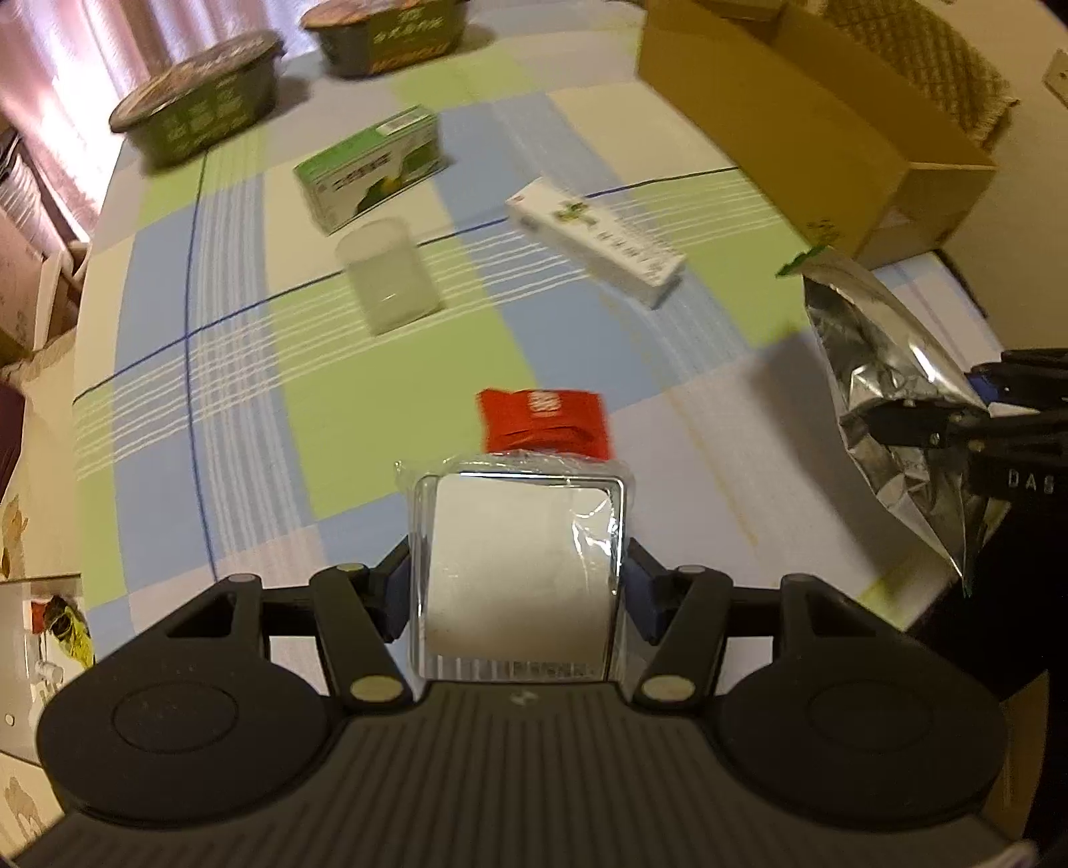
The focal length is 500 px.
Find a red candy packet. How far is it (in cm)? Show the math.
Location: (545, 421)
Edges: (481, 418), (608, 426)
Size in pixels = sqrt((608 - 481)**2 + (426 - 418)**2) = 127 px
Actual size ~ 7.1 cm
Depth = focal length * actual size / size in pixels = 500 * 7.1 / 127 = 28.0 cm
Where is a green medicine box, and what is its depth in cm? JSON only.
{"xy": [371, 174], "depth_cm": 32.9}
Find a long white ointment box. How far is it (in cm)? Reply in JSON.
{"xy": [595, 241], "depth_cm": 31.1}
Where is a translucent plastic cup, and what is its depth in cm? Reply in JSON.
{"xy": [391, 284], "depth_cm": 32.5}
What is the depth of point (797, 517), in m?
0.262
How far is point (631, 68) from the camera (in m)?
0.471
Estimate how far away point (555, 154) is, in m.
0.389
